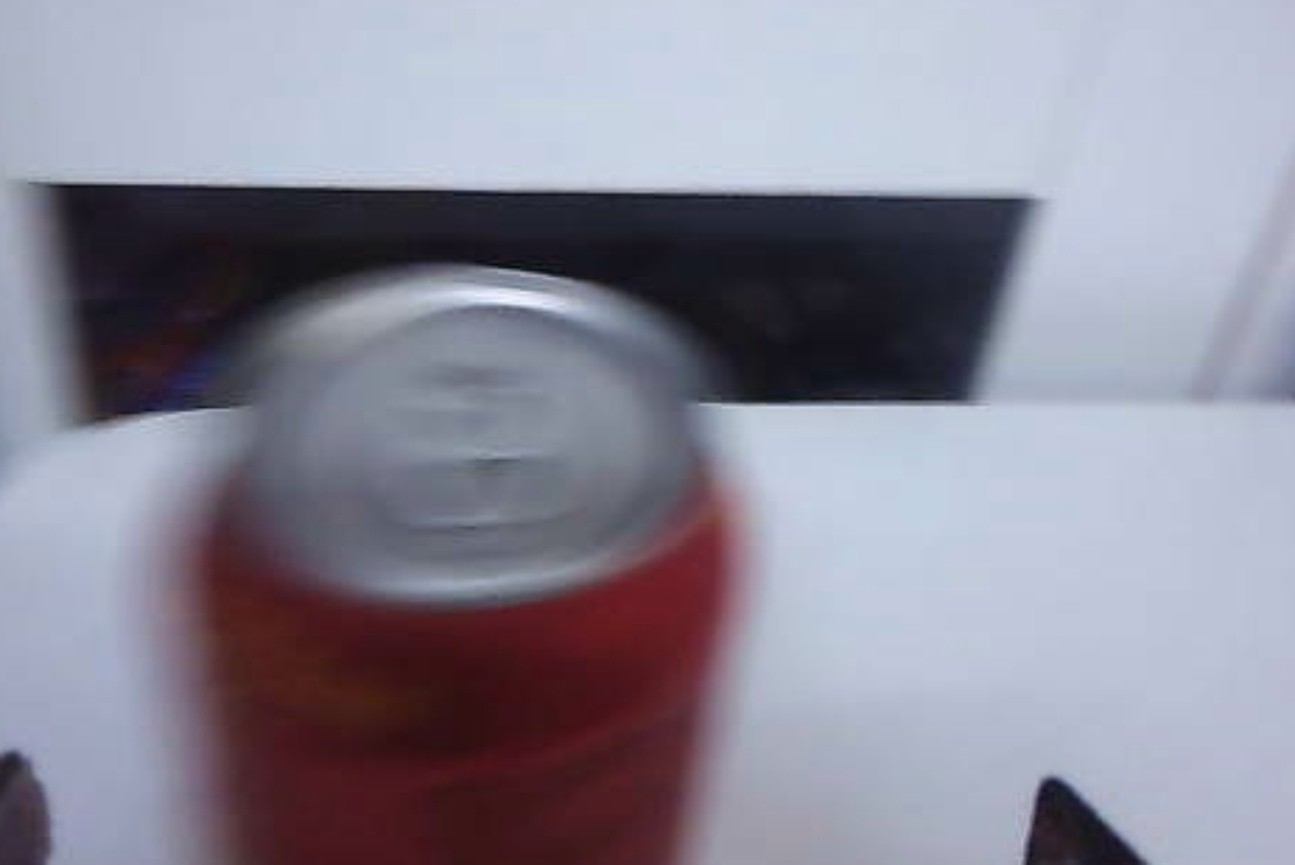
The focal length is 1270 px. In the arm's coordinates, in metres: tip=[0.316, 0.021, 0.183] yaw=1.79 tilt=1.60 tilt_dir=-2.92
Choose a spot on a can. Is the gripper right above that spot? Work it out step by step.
Can: pixel (468, 558)
Going straight down, the gripper lands: below the picture
Gap right in the picture ≈ -0.010 m
Gap up in the picture ≈ 0.033 m
Picture right, in the arm's axes = (cos(yaw), sin(yaw)) = (cos(1.79), sin(1.79)) = (-0.217, 0.976)
Picture up, in the arm's axes = (-sin(yaw), cos(yaw)) = (-0.976, -0.217)
Move = gap right · picture right + gap up · picture up = -0.010 · (-0.217, 0.976) + 0.033 · (-0.976, -0.217) = (-0.030, -0.017) m
New position = tip + move = (0.316, 0.021) + (-0.030, -0.017) = (0.286, 0.004) m
Distance to move = √((-0.030)² + (-0.017)²) = 0.034 m
Lined up (within 0.02 m)? 0.034 ≥ 0.02, so no
